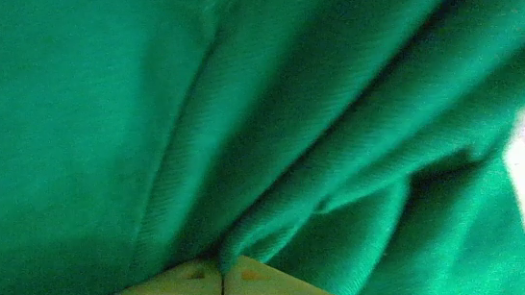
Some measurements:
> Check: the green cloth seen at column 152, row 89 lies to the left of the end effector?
Yes
